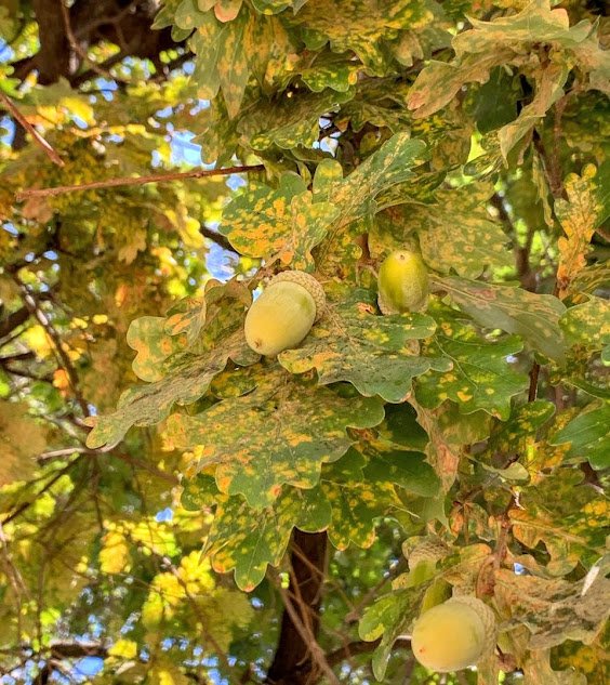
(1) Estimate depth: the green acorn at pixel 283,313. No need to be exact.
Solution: 13 in
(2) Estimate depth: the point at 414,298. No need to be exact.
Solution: 13 in
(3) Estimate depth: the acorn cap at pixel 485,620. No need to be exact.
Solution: 13 in
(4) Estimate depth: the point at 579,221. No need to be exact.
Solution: 15 in
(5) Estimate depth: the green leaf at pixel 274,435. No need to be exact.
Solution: 13 in
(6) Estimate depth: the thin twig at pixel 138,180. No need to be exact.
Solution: 17 in
